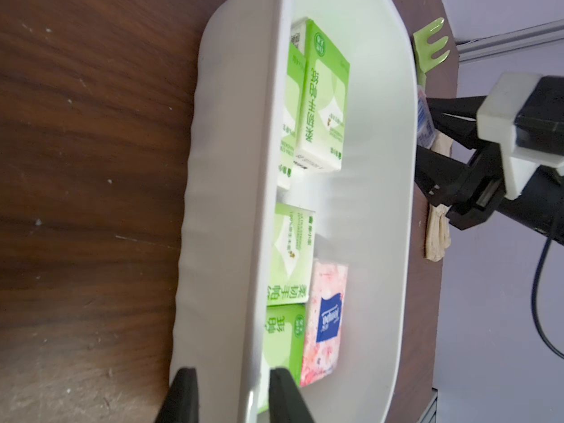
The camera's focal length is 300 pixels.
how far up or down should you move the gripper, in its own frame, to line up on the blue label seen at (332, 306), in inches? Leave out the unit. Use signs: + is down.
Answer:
+2.7
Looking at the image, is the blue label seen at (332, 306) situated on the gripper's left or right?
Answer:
right
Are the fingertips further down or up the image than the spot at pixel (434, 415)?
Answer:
up
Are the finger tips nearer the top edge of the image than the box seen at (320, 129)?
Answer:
no
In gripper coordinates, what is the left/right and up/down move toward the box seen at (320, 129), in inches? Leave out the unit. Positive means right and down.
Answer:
+1.9, -1.5
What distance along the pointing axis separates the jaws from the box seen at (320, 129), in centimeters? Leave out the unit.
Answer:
12.1
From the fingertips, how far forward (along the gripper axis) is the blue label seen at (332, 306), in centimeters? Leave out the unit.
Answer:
9.2
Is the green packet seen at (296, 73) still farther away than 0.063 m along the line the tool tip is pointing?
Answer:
yes
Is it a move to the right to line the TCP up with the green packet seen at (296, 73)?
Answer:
yes
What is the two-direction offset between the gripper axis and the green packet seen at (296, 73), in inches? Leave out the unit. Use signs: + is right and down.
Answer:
+1.2, -2.7
